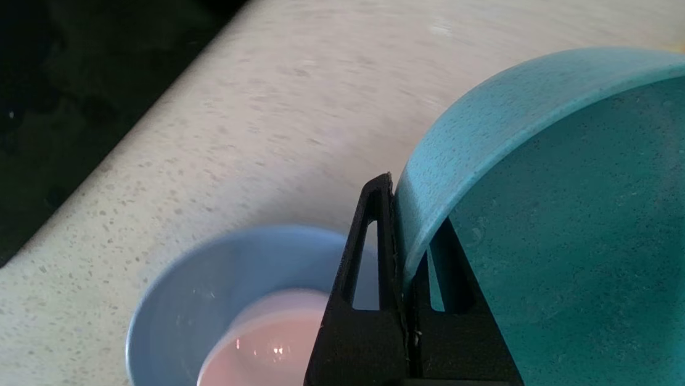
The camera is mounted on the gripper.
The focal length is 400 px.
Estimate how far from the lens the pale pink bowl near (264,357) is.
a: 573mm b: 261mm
b
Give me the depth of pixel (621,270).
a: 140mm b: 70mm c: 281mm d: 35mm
a
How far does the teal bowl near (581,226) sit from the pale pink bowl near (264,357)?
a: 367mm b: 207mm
b
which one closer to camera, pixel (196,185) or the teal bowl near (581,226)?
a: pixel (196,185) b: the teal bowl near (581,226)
b
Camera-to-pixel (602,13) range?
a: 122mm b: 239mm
b
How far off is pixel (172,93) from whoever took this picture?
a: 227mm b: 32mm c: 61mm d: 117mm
a
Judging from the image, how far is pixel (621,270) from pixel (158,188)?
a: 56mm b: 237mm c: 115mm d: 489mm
b
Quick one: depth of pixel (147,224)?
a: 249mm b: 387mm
a
